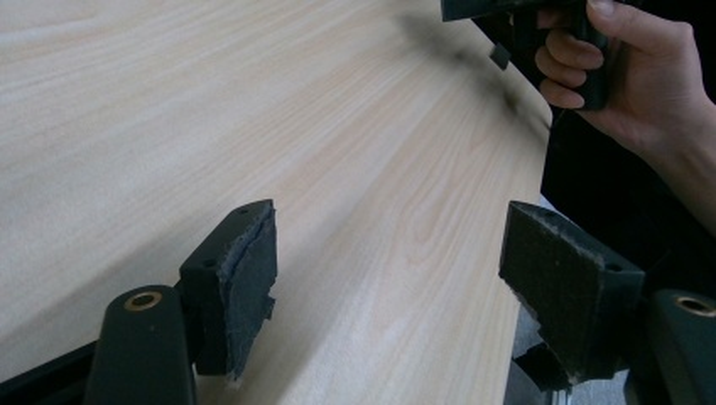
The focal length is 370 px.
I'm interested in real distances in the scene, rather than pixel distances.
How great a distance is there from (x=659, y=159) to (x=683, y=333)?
0.29 m

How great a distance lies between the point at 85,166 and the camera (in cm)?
11.2

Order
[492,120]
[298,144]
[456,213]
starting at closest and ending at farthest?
[298,144] < [456,213] < [492,120]

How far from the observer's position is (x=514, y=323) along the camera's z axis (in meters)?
0.19

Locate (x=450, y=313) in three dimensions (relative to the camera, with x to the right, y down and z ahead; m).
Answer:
(0.042, 0.051, 0.168)

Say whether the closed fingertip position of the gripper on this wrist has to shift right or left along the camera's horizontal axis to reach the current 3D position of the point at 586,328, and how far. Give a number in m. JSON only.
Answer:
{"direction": "right", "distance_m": 0.033}

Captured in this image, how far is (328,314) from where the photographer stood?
5.28 inches

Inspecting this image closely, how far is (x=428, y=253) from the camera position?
0.587 ft

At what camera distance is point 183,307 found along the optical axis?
2.61 inches

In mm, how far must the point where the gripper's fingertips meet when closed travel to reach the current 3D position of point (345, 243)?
44

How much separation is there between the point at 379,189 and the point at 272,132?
57 millimetres

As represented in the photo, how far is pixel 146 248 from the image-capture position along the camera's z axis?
4.37 inches

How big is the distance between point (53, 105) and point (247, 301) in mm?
98

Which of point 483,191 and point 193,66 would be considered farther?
point 483,191

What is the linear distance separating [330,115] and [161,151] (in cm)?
8.4

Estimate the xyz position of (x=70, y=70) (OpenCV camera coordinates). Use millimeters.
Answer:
(-98, -45, 124)

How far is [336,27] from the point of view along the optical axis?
0.23m

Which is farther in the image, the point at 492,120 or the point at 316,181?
the point at 492,120

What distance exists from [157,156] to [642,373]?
142 millimetres

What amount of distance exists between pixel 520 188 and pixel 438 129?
7.9 cm

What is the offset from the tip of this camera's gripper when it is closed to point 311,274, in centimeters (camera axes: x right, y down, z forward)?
(-2.7, 1.9, 2.5)

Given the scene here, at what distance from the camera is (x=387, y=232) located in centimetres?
17.0

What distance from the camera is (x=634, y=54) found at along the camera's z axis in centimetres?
24.9

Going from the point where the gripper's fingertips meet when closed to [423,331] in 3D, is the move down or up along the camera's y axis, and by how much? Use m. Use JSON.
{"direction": "down", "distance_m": 0.047}

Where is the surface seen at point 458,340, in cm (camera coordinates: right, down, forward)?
(4.5, 6.1, 16.3)

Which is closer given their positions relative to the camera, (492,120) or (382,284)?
(382,284)

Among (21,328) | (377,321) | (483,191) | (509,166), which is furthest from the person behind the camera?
(509,166)
